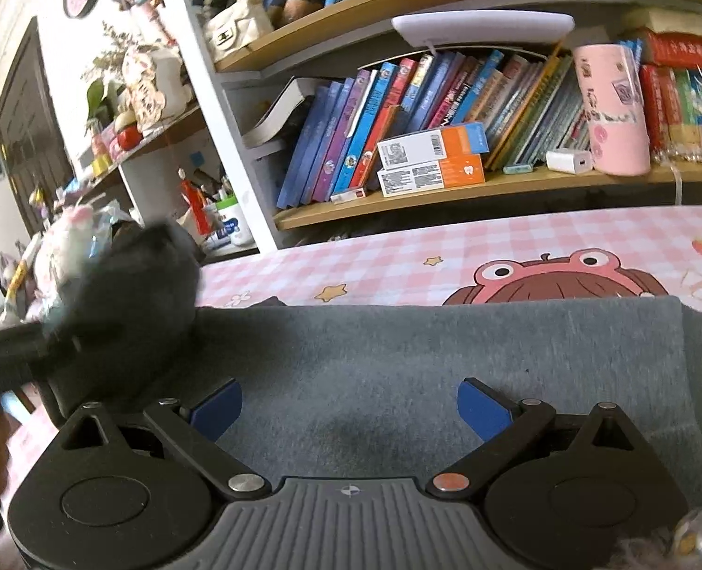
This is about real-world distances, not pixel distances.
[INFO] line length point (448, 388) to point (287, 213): 492 millimeters
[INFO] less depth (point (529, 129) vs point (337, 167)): point (529, 129)
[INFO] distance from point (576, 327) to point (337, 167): 474 millimeters
